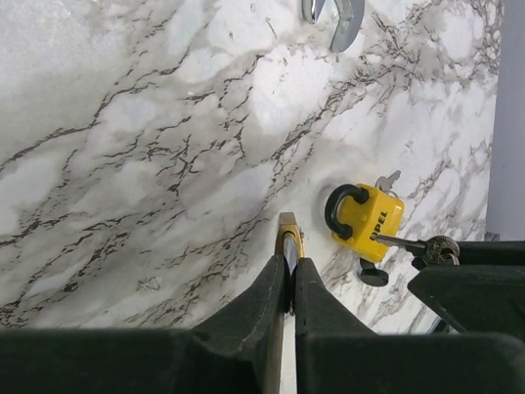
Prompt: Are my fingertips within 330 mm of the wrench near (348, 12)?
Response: yes

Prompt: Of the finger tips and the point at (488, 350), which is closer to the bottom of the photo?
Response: The point at (488, 350).

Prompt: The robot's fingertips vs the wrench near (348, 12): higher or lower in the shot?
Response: Lower.

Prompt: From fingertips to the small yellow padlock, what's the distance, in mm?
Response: Roughly 117 mm.

